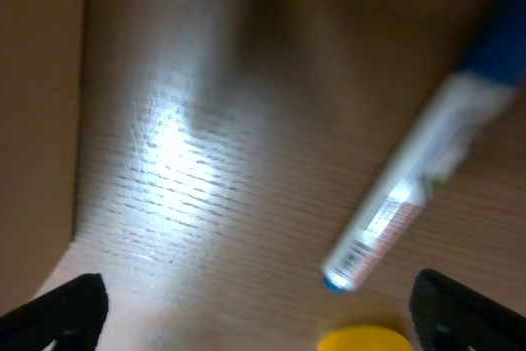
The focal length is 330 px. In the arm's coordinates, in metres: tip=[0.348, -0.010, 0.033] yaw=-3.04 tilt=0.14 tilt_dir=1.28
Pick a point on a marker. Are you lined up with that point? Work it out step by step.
Marker: at (475, 94)
Spot straight below the gripper: (263, 201)
Offset right in the picture ≈ 0.061 m
Offset up in the picture ≈ 0.051 m
Picture right, in the arm's axes = (cos(yaw), sin(yaw)) = (cos(-3.04), sin(-3.04)) = (-0.995, -0.101)
Picture up, in the arm's axes = (-sin(yaw), cos(yaw)) = (0.101, -0.995)
Move = offset right × picture right + offset up × picture up = 0.061 × (-0.995, -0.101) + 0.051 × (0.101, -0.995) = (-0.056, -0.057) m
Goal = tip + move = (0.348, -0.010) + (-0.056, -0.057) = (0.292, -0.067) m
Length of the move = √((-0.056)² + (-0.057)²) = 0.080 m
Lined up (within 0.02 m)? 0.080 ≥ 0.02, so no
